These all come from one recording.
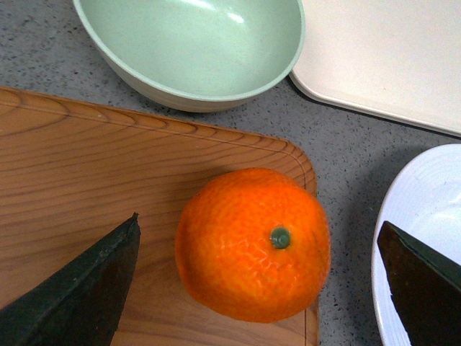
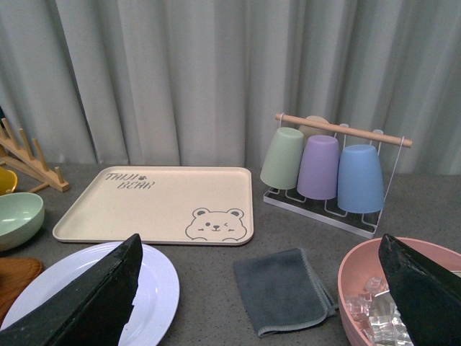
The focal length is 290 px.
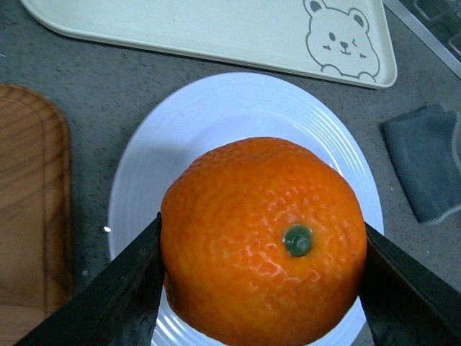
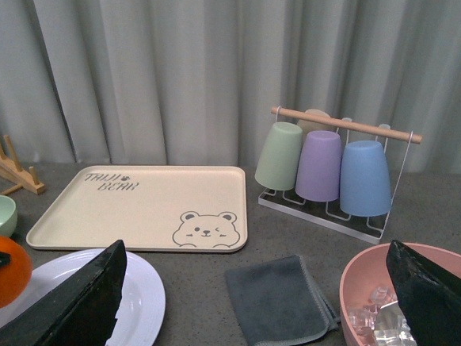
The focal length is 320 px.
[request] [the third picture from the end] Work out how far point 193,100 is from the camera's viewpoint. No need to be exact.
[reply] 690 mm.
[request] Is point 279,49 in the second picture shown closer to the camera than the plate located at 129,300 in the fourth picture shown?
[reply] No.
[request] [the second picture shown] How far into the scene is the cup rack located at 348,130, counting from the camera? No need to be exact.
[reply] 530 mm.
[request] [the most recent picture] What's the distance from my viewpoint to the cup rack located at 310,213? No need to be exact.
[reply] 603 mm.
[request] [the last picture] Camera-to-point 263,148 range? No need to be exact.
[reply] 585 mm.
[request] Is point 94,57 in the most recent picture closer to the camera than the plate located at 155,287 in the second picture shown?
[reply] No.
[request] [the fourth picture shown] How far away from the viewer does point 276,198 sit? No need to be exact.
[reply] 651 mm.
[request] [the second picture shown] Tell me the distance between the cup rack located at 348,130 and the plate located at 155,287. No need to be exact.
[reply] 425 mm.
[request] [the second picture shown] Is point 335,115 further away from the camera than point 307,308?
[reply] Yes.
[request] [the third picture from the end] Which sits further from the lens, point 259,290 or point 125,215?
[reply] Point 125,215.
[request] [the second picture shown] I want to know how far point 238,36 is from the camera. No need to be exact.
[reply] 619 mm.
